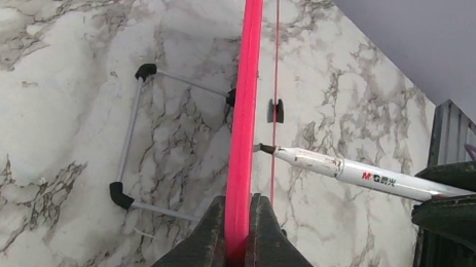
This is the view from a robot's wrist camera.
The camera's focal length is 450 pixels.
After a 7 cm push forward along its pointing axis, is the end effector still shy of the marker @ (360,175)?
Nope.
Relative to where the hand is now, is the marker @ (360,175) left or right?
right
